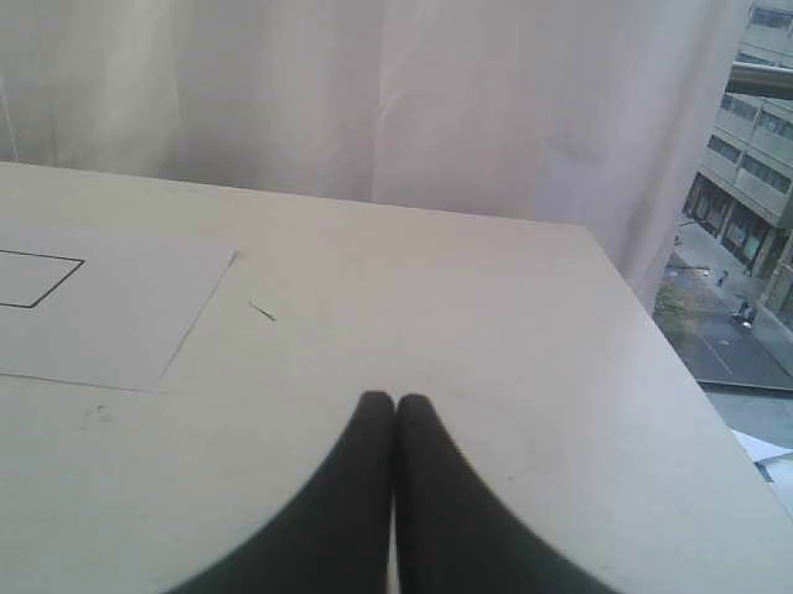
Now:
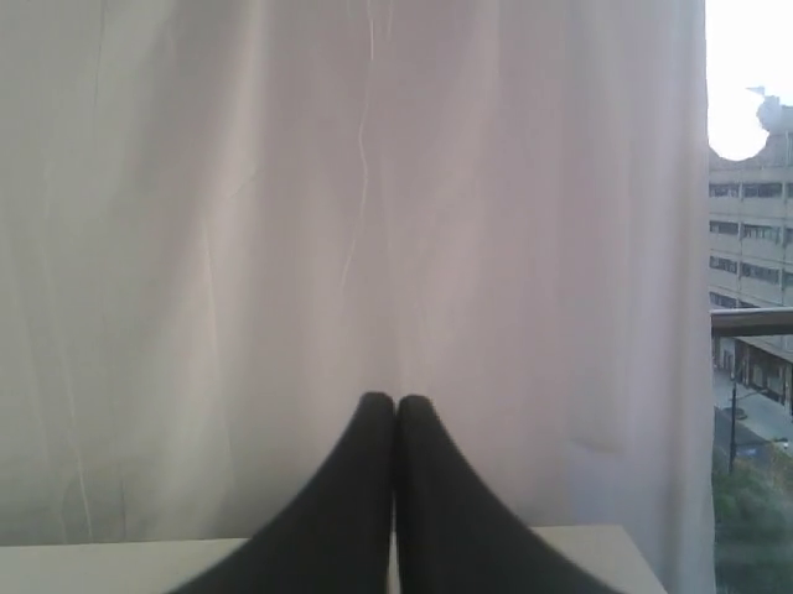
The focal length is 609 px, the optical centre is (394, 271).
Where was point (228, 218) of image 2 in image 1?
out of view
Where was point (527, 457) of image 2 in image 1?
[503, 154]
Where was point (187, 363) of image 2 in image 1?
out of view
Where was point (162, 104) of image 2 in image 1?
out of view
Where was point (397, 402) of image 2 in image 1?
on the gripper
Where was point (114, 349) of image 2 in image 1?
out of view
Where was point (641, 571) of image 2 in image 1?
[599, 261]
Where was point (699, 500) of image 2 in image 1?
[665, 225]
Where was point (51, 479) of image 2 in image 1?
out of view
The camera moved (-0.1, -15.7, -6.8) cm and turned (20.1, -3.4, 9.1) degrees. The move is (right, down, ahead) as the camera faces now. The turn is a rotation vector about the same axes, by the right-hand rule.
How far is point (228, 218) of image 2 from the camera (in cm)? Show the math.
Same point in image 1: out of view, so can't triangulate
Depth ~ 80.9 cm
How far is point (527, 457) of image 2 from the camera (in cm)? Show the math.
Same point in image 1: (503, 154)
Lens distortion: small
Corrected for the turn = (503, 154) rotated by (-20.1, 3.4, -9.1) degrees = (537, 350)
Shift in y = 350 - 457 = -107 px
Pixels from centre = 350 - 271 = 79 px
Depth = (focal length * move down - pixels from centre * move ahead) / shift = (609 * (-15.7) - 79 * (-6.8)) / (-107) = (-9561.3 - (-537.2)) / (-107) = -9024.1 / (-107) = 84.3 cm
